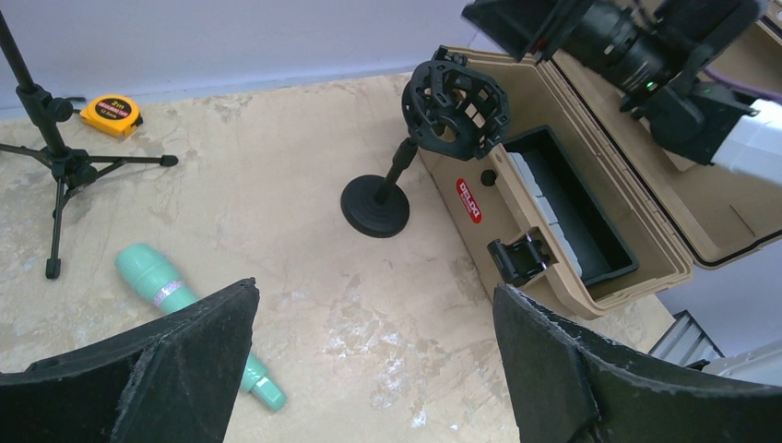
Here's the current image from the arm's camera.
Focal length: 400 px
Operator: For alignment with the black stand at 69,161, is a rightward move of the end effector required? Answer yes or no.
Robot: no
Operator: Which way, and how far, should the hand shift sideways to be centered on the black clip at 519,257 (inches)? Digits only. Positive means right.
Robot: +6.1
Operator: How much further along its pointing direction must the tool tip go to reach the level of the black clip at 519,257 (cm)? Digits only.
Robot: 20.6
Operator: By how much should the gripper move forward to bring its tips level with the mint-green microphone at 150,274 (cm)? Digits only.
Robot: 15.7
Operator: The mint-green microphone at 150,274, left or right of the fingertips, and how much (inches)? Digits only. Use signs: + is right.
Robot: -9.9
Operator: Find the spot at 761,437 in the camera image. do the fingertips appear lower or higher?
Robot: higher
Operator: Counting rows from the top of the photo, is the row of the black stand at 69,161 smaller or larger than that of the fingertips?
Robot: smaller
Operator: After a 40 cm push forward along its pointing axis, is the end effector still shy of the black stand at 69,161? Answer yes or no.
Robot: no
